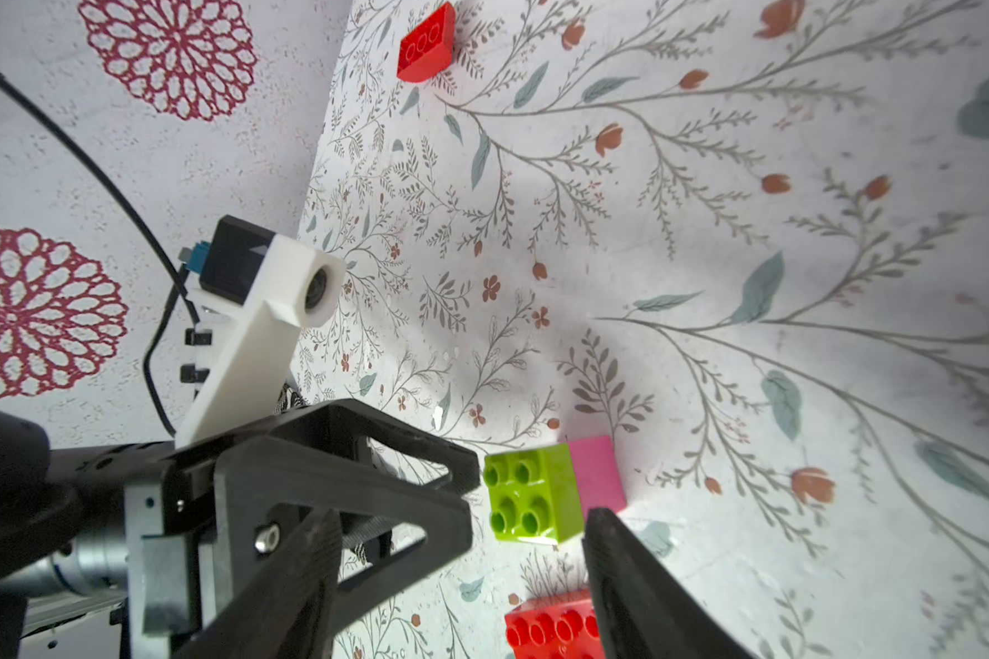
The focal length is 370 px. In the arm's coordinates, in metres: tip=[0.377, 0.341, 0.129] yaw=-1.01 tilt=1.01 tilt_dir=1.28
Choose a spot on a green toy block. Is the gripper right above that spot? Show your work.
Green toy block: at (530, 479)
Where the gripper would land: (641, 478)
Offset right in the image ~ -0.019 m
Offset up in the image ~ 0.004 m
Image right, in the arm's axes = (cos(yaw), sin(yaw)) = (cos(-1.01), sin(-1.01)) = (0.532, -0.847)
Image up, in the arm's axes = (-sin(yaw), cos(yaw)) = (0.847, 0.532)
Move = offset right * image right + offset up * image up = -0.019 * (0.532, -0.847) + 0.004 * (0.847, 0.532) = (-0.007, 0.018) m
New position = tip + move = (0.377, 0.341) + (-0.007, 0.018) = (0.370, 0.359) m
Distance to move = sqrt((-0.007)**2 + 0.018**2) = 0.019 m
Lined up (within 0.02 m)? 0.019 < 0.02, so yes
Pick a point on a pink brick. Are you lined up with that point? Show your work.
Pink brick: at (597, 474)
Where the gripper would land: (641, 478)
Offset right in the image ~ -0.011 m
Offset up in the image ~ 0.002 m
Image right, in the arm's axes = (cos(yaw), sin(yaw)) = (cos(-1.01), sin(-1.01)) = (0.532, -0.847)
Image up, in the arm's axes = (-sin(yaw), cos(yaw)) = (0.847, 0.532)
Move = offset right * image right + offset up * image up = -0.011 * (0.532, -0.847) + 0.002 * (0.847, 0.532) = (-0.004, 0.010) m
New position = tip + move = (0.377, 0.341) + (-0.004, 0.010) = (0.373, 0.351) m
Distance to move = sqrt((-0.004)**2 + 0.010**2) = 0.011 m
Lined up (within 0.02 m)? 0.011 < 0.02, so yes
